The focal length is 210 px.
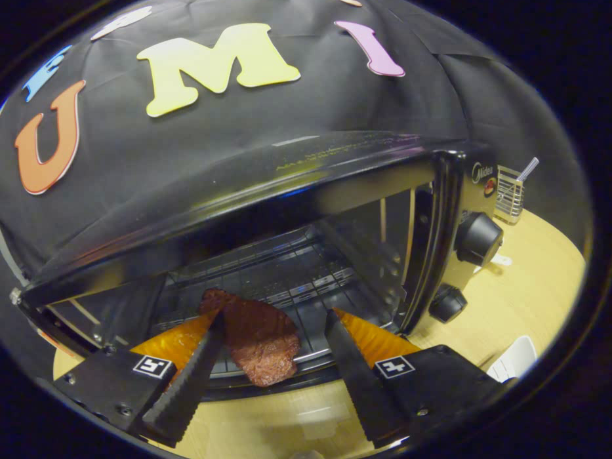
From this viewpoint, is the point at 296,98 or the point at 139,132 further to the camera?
the point at 296,98

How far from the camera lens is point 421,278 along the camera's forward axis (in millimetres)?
113

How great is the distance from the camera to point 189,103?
1.064 feet

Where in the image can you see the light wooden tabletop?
(515, 307)

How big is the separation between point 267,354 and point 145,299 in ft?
0.614

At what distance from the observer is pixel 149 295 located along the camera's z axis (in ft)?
0.668

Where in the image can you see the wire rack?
[306,290]

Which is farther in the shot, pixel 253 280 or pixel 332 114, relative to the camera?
pixel 332 114

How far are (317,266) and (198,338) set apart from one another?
16.8cm

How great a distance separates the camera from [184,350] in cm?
7.8

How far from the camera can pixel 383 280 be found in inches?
6.41

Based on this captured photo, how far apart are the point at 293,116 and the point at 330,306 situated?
0.444 m

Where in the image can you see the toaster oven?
(273,208)

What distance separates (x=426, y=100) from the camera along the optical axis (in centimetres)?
50.9

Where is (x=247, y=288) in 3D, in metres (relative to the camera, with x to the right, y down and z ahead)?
(-0.066, 0.078, 0.229)

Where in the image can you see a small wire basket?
(509,192)

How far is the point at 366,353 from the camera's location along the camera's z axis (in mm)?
86

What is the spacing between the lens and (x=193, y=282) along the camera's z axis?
0.245 m

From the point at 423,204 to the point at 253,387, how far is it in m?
0.187

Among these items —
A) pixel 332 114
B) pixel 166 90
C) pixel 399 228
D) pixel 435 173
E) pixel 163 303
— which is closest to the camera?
pixel 435 173

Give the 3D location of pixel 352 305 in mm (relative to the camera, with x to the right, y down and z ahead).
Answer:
(47, 84, 188)
